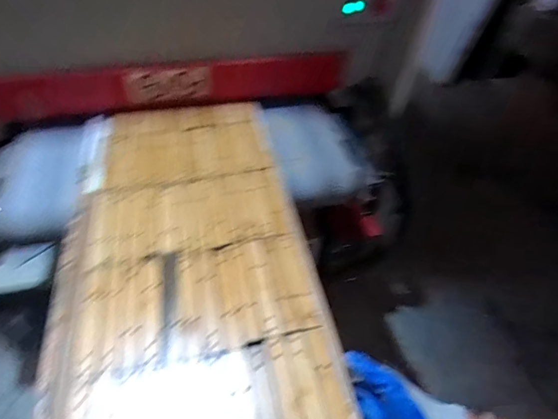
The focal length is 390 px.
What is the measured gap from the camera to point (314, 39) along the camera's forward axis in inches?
42.31

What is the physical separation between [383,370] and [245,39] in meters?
1.053

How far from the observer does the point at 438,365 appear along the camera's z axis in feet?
5.316

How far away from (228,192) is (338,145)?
0.360 meters

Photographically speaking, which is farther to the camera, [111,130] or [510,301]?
[510,301]

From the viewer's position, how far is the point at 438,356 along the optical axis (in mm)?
1619

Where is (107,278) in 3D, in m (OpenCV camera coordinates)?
(-0.281, 0.113, 0.623)

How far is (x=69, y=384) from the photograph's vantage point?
509 mm

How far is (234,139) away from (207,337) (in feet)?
1.627

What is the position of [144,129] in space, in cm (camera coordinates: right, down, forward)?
(-32.3, -19.2, 91.6)

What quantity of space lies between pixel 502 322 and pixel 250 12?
144.1cm

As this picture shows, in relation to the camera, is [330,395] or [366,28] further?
[366,28]

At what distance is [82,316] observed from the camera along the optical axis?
0.570 m

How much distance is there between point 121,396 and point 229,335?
0.159 meters

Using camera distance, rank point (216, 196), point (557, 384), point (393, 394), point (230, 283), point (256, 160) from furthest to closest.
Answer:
point (557, 384) > point (256, 160) > point (216, 196) > point (230, 283) > point (393, 394)

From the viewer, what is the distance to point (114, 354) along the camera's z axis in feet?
1.759

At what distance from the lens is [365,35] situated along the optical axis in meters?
1.033

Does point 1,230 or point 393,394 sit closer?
point 393,394

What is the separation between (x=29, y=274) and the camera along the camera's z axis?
1.100 m

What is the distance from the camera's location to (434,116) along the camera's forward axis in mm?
1534

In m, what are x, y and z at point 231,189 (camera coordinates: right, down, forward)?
(-0.097, -0.040, 0.780)

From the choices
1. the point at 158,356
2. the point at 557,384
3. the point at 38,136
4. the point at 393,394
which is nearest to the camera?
the point at 393,394

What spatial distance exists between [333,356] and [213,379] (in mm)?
168
